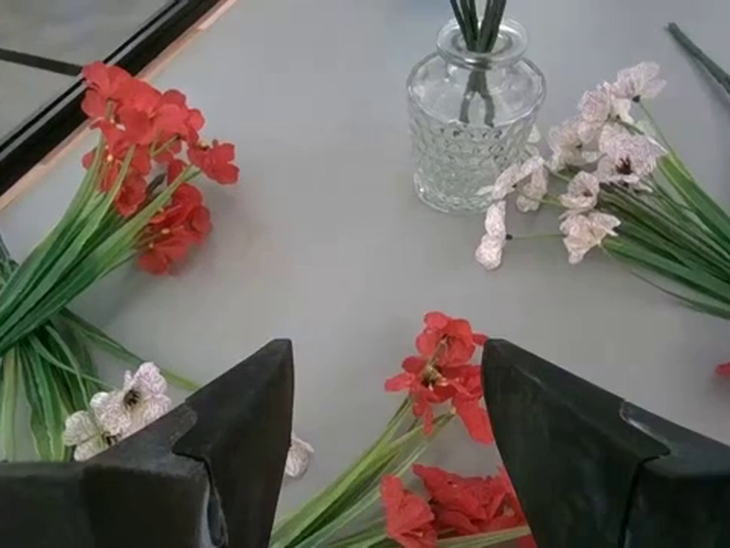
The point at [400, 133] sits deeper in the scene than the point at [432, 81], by 4 inches.
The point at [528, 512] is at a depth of 3 inches.
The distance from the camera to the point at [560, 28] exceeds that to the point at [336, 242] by 5 inches.
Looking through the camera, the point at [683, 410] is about 10 inches away.
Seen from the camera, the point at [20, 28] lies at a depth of 94 inches.
